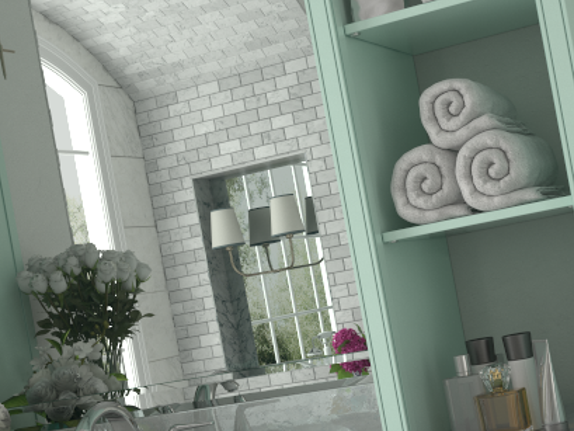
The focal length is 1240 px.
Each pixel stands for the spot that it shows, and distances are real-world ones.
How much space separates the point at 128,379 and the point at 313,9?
118 centimetres

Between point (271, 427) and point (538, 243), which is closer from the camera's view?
point (538, 243)

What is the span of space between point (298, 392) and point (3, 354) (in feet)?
2.85

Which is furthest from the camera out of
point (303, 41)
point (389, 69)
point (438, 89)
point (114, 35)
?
point (114, 35)

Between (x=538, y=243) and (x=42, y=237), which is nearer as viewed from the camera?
(x=538, y=243)

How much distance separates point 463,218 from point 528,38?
55 cm

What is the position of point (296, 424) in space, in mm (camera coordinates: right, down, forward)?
(24, 497, 2940)

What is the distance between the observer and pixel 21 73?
129 inches

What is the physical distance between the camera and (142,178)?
10.3 ft

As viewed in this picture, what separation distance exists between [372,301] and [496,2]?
62cm

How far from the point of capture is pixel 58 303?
3.25 meters

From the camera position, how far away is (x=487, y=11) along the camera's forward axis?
2.48m

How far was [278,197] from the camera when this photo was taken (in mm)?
2967

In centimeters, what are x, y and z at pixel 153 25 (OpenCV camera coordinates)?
(-33, -46, 311)

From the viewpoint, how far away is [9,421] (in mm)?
3101

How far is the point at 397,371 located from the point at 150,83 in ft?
3.64

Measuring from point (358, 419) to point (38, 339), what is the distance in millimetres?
922

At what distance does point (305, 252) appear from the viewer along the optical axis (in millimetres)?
2939

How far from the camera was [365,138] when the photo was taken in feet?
8.08

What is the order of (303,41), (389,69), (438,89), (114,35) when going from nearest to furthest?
(438,89) → (389,69) → (303,41) → (114,35)

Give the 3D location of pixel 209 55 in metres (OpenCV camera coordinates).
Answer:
(-0.18, -0.38, 3.04)

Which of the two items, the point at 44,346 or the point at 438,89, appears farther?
the point at 44,346

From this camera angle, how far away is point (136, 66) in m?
3.13
